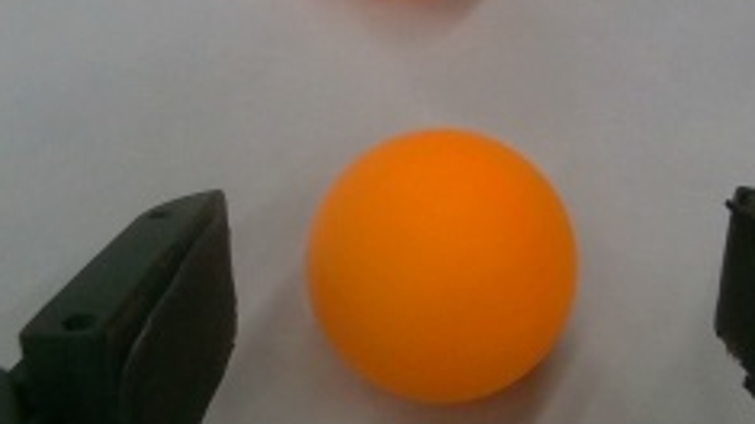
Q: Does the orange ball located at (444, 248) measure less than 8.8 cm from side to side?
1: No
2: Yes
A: 2
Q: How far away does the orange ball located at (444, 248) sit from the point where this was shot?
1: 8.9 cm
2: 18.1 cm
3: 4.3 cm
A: 1
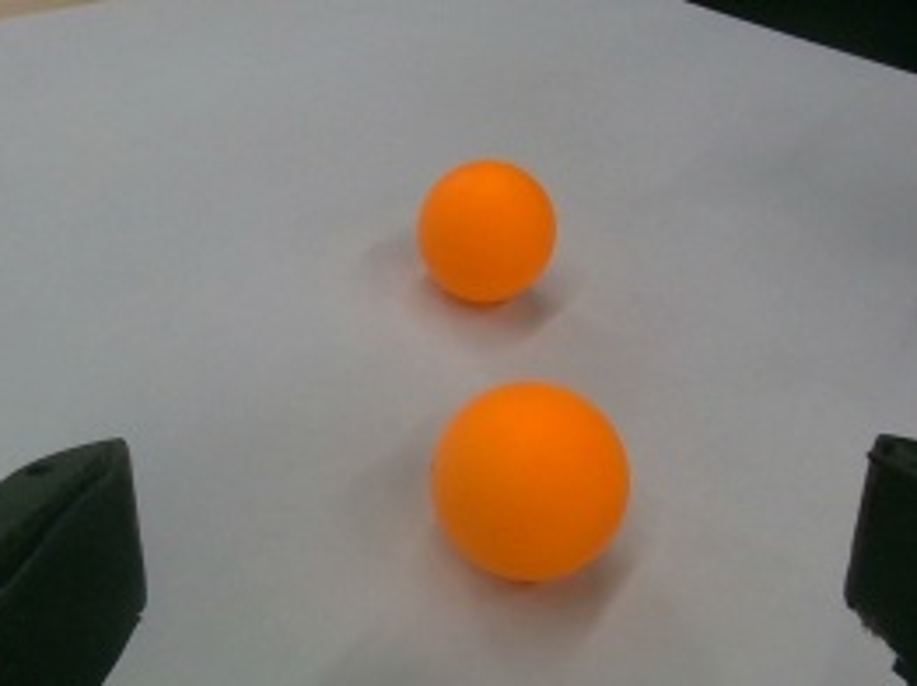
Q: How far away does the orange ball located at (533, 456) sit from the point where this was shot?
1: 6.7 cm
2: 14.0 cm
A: 2
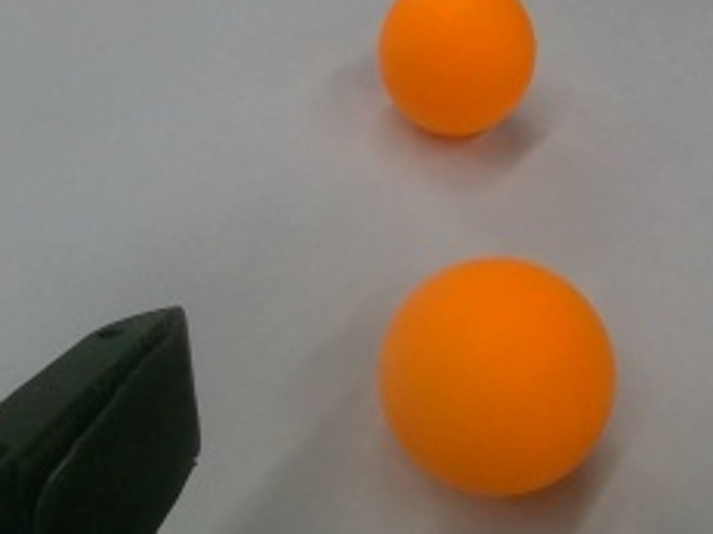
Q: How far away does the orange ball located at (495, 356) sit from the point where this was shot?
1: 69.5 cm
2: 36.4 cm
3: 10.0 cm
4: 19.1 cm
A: 3
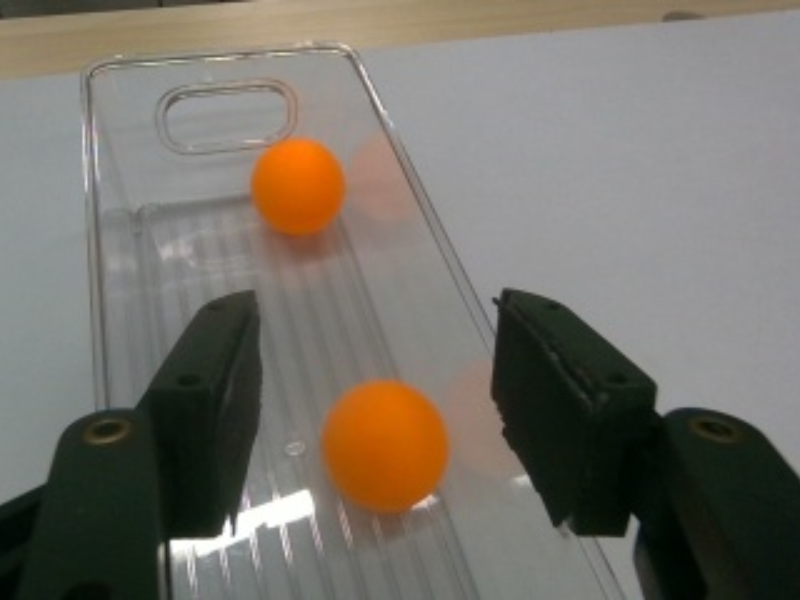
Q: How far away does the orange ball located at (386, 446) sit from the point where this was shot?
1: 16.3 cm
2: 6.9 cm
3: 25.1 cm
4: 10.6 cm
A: 1
